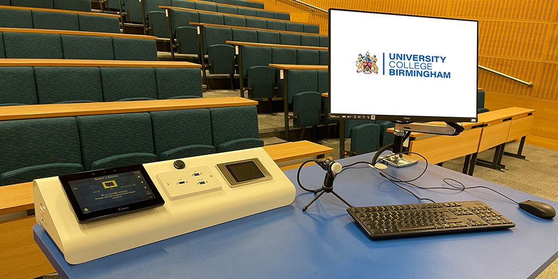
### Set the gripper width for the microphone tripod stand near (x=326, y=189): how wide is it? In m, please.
0.139 metres

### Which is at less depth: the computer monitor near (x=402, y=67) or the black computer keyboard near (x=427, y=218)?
That would be the black computer keyboard.

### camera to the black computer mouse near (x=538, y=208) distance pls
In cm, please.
Roughly 125.4 centimetres.

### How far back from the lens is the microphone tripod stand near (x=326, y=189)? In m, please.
Approximately 1.286 metres.

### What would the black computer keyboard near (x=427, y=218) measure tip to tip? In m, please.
close to 0.405 metres

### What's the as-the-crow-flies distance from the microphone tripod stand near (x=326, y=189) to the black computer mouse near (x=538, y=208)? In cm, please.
58.5 centimetres

